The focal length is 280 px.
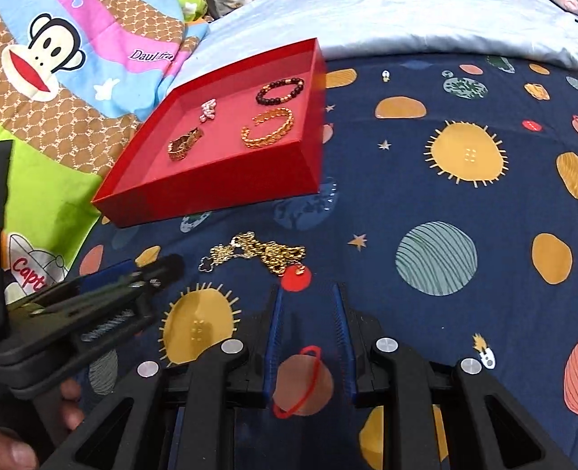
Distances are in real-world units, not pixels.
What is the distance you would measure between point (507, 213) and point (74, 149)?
53.4 centimetres

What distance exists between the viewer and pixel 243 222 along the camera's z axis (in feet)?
0.706

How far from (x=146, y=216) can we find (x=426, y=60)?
0.374m

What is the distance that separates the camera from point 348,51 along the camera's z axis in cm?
30.9

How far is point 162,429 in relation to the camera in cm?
5.7

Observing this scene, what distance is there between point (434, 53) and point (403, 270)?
31.8 cm

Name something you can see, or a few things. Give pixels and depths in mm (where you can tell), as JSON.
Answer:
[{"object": "monkey-print quilt", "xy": [36, 57]}, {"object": "pale blue sheet", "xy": [418, 7], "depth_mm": 335}, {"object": "gold necklace", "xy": [260, 254]}, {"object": "navy planet blanket", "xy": [462, 201], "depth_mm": 158}, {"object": "red tray", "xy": [215, 191], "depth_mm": 212}]

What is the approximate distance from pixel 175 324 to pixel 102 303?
0.327 feet

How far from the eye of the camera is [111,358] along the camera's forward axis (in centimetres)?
18.5

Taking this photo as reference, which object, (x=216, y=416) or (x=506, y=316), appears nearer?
(x=216, y=416)

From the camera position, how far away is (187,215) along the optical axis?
0.247 metres

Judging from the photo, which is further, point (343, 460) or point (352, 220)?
point (352, 220)

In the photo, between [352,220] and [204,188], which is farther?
[204,188]

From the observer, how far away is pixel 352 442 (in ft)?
0.356

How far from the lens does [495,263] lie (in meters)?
0.129

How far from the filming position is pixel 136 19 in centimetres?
46.6

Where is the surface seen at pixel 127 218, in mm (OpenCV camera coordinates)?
(-172, -16, 261)

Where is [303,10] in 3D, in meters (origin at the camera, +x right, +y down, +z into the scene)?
(0.023, -0.514, 0.486)
